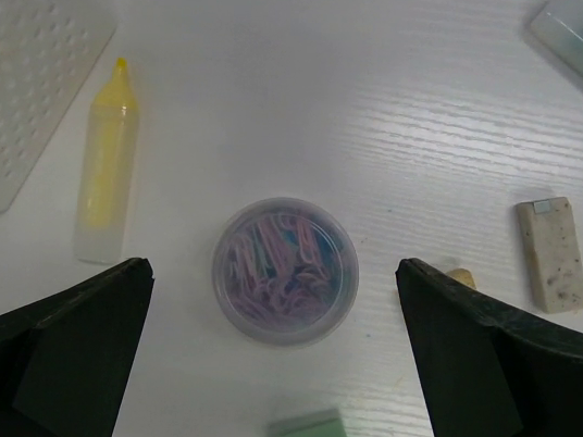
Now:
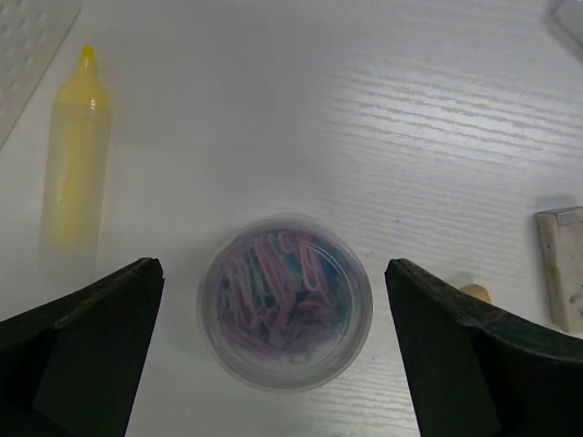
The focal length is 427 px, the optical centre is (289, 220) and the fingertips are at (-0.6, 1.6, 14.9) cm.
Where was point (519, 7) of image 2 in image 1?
[498, 20]
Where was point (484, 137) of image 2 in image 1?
[467, 136]
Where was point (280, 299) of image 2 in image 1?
[280, 271]
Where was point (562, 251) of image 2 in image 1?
[540, 237]
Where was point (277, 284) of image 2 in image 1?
[277, 257]
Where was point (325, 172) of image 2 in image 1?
[325, 166]
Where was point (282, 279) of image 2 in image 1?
[282, 253]
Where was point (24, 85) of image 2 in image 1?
[67, 91]
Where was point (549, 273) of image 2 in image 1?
[529, 258]
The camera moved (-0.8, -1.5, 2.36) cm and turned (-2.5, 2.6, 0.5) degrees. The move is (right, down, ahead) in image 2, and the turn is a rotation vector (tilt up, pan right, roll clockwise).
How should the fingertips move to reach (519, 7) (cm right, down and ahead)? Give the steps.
Same point in image 1: (498, 20)
Lens distortion: small
Corrected for the turn = (498, 20) rotated by (2.5, -2.6, -0.5) degrees = (477, 0)
Disparity in x = 477 − 519 = -42 px
Pixels from centre = 477 − 289 = 188 px
Depth = (focal length × move right − pixels from centre × move ahead) ÷ disparity = (427 × (-0.8) − 188 × 2.36) ÷ (-42) = (-341.6 − 443.68) ÷ (-42) = -785.28 ÷ (-42) = 18.7 cm
Right of the camera ≈ 10.2 cm
Down from the camera ≈ -9.5 cm
Offset = (right, down, depth) − fingertips = (10.2, -9.5, 18.7) − (-0.6, 1.6, 14.9) = (10.8, -11.1, 3.8) cm
Would the fingertips close on that exact spot? no
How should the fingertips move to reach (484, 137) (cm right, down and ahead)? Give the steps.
Same point in image 1: (467, 136)
Lens distortion: small
Corrected for the turn = (467, 136) rotated by (2.5, -2.6, -0.5) degrees = (445, 117)
Disparity in x = 445 − 484 = -39 px
Pixels from centre = 445 − 289 = 156 px
Depth = (focal length × move right − pixels from centre × move ahead) ÷ disparity = (427 × (-0.8) − 156 × 2.36) ÷ (-39) = (-341.6 − 368.16) ÷ (-39) = -709.76 ÷ (-39) = 18.2 cm
Right of the camera = (x − centre x) × depth ÷ focal length = (484 − 289) × 18.2 ÷ 427 = 8.3 cm
Down from the camera = (y − centre y) × depth ÷ focal length = (137 − 220) × 18.2 ÷ 427 = -3.5 cm
Offset = (right, down, depth) − fingertips = (8.3, -3.5, 18.2) − (-0.6, 1.6, 14.9) = (8.9, -5.1, 3.3) cm
Would the fingertips close on that exact spot? no
